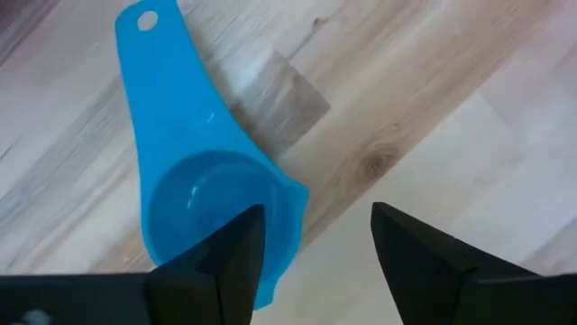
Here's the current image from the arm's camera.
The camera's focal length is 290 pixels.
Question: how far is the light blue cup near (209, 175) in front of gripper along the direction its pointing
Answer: To be level with the light blue cup near (209, 175), the gripper must still advance 3.9 cm.

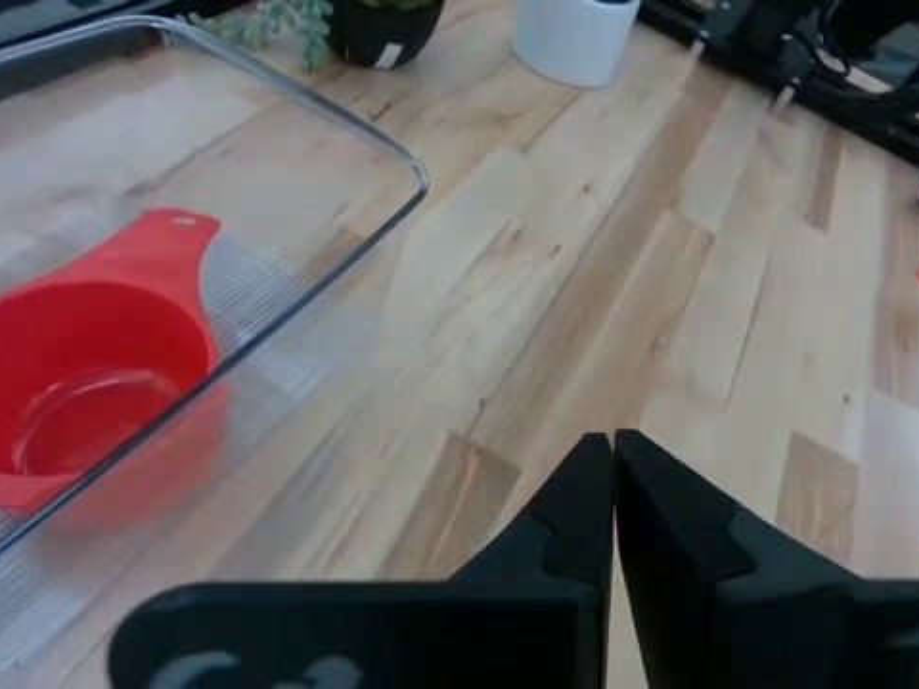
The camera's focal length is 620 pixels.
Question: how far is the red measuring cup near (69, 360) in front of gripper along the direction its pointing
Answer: To be level with the red measuring cup near (69, 360), the gripper must still advance 13.4 cm.

